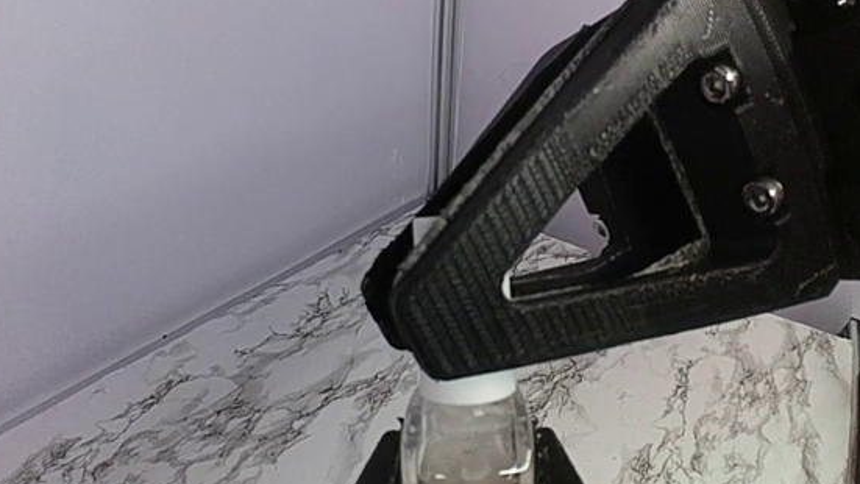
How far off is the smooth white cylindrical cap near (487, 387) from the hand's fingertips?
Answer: Around 0.023 m
